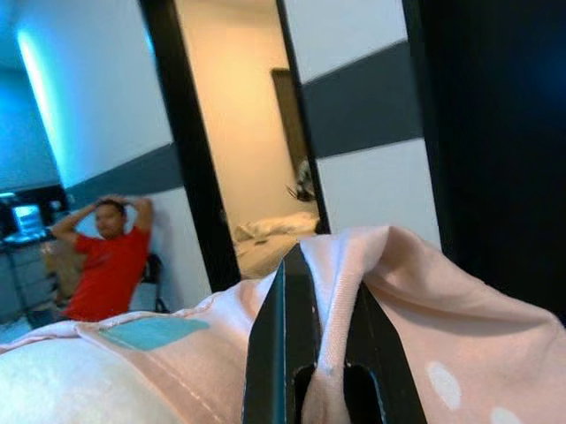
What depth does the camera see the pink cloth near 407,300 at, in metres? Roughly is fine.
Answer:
The camera sees the pink cloth near 407,300 at a depth of 0.11 metres.
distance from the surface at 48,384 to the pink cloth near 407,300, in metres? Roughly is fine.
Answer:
The vector from the surface at 48,384 to the pink cloth near 407,300 has a length of 0.10 metres.
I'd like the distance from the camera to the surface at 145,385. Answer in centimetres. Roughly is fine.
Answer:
Relative to the camera, the surface at 145,385 sits at a depth of 8 centimetres.
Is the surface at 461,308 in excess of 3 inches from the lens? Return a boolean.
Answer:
true
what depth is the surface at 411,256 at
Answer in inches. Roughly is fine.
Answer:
Relative to the camera, the surface at 411,256 sits at a depth of 4 inches.
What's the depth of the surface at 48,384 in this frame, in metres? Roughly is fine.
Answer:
The depth of the surface at 48,384 is 0.09 metres.
